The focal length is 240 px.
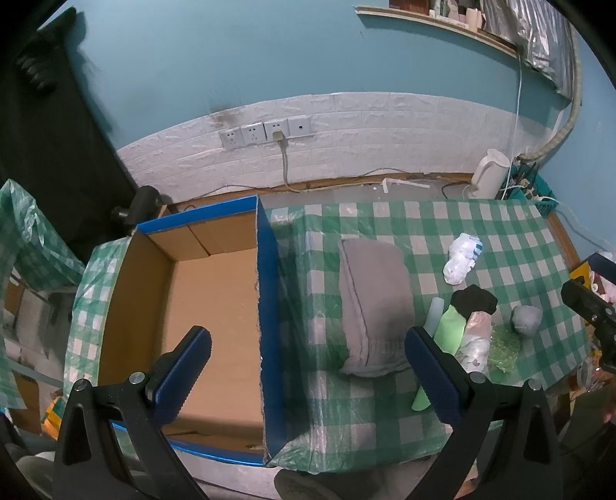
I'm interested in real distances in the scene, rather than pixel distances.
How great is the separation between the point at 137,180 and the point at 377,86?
1080 mm

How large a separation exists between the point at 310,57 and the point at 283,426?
2.860 ft

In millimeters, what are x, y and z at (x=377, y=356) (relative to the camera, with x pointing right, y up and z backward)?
(76, -103, -228)

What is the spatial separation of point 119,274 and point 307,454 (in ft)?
1.16

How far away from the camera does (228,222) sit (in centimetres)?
33.3

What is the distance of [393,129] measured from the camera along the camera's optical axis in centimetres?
75.8

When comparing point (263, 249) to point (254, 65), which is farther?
point (254, 65)

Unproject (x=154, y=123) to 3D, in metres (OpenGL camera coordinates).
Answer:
(-0.577, 0.514, -0.647)

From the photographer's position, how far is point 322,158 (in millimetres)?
880

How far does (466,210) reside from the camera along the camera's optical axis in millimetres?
381

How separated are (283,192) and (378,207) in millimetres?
675

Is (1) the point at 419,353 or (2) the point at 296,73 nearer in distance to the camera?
(1) the point at 419,353

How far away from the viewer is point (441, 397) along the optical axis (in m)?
0.06

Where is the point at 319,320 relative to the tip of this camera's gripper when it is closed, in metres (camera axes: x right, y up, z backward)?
(0.017, -0.044, -0.168)

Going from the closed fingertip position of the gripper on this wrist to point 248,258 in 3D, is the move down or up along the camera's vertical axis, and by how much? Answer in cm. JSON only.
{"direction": "up", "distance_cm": 3.6}

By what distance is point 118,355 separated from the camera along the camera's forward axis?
0.23 meters

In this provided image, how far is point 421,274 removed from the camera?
343 millimetres

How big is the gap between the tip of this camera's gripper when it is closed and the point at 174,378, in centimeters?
7.9

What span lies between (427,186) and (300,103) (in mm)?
656

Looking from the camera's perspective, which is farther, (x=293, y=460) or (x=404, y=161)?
(x=404, y=161)

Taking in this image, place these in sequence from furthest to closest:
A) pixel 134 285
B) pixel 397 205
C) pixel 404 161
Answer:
pixel 404 161 → pixel 397 205 → pixel 134 285

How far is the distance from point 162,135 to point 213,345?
834 millimetres

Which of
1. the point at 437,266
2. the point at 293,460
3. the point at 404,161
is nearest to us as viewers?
the point at 293,460

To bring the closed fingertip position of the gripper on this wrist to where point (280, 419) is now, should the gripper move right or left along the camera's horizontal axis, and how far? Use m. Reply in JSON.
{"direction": "left", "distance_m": 0.029}

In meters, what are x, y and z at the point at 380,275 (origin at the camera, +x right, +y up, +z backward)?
(0.097, -0.021, -0.300)

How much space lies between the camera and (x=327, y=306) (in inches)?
12.25

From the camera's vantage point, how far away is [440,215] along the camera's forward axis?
15.06 inches
